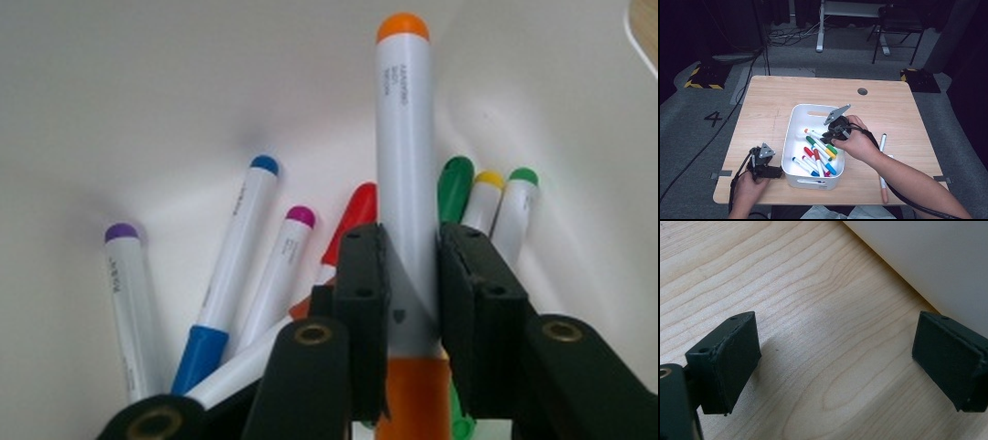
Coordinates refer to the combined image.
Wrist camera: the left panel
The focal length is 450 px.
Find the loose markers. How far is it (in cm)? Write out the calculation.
Location: (234, 259)
Endpoints: (194, 385), (267, 156)
Apparent size = sqrt((267 - 194)^2 + (385 - 156)^2) = 240 px
True size ≈ 11.0 cm
Depth = focal length * true size / apparent size = 450 * 11.0 / 240 = 20.6 cm
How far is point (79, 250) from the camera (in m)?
0.206
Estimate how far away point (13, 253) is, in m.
0.170
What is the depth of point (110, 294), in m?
0.207
